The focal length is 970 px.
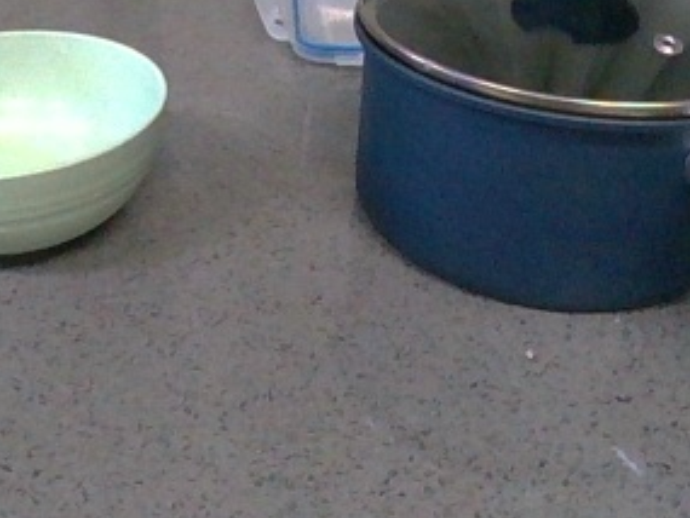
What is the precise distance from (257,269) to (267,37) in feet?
0.794

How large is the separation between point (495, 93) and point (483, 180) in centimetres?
3.5

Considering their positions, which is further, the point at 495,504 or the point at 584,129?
the point at 584,129

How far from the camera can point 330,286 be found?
378mm

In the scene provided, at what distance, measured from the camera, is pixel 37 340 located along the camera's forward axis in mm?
340

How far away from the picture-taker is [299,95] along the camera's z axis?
51.5 cm

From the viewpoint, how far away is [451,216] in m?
0.367

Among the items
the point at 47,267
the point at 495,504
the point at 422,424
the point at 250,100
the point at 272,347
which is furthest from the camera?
the point at 250,100

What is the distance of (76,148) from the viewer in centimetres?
43.6

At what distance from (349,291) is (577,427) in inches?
3.85

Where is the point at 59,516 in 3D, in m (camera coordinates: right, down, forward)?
(-0.083, 0.075, 0.278)

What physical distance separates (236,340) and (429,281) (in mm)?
84

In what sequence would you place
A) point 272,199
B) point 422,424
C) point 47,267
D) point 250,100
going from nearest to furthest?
point 422,424 → point 47,267 → point 272,199 → point 250,100

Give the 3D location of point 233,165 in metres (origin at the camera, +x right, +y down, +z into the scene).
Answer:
(-0.053, -0.044, 0.449)

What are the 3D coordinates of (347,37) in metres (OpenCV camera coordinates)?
(0.001, -0.127, 0.548)

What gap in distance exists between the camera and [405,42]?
0.355m

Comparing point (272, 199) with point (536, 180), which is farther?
point (272, 199)

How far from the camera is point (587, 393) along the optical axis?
341 millimetres

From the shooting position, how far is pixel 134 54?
41.0 cm

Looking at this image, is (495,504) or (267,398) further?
(267,398)

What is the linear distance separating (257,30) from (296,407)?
332 millimetres

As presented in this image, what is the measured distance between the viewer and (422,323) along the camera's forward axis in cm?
36.4

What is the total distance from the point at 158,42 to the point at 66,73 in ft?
0.489
